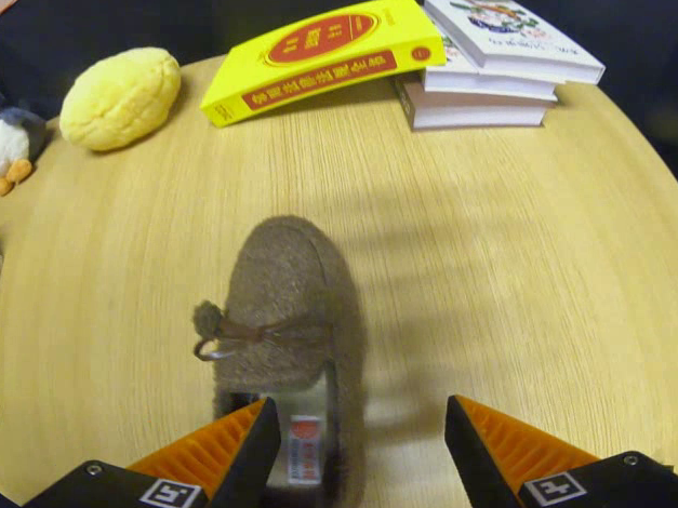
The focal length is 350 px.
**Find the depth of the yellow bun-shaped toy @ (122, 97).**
~310 millimetres

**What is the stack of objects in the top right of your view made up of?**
Books

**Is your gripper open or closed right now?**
Open

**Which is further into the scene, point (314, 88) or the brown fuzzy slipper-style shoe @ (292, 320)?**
point (314, 88)

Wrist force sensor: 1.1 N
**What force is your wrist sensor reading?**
My wrist force sensor reads 1.1 N.

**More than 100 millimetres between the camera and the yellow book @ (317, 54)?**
yes

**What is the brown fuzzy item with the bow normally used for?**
Wearing on a foot

